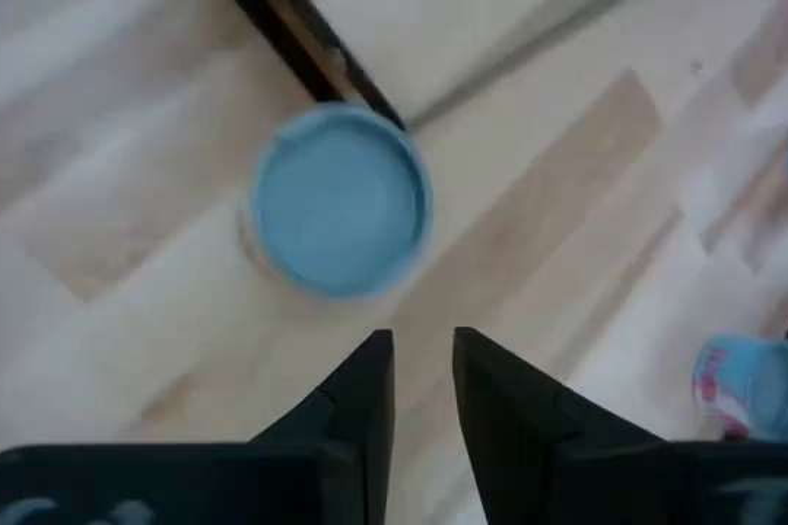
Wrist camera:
Query: what's the side-to-side gap from the fingers to the blue-lidded can located at (752,374)
Result: Maybe 21.1 centimetres to the right.
Query: Report the depth value at the blue-lidded can located at (752,374).
Result: Estimated at 27.8 centimetres.
Query: Vertically, in the tool's frame, how far is it from the tool tip's line to the blue-lidded can located at (752,374)?
Result: 9.9 centimetres down in the wrist view.
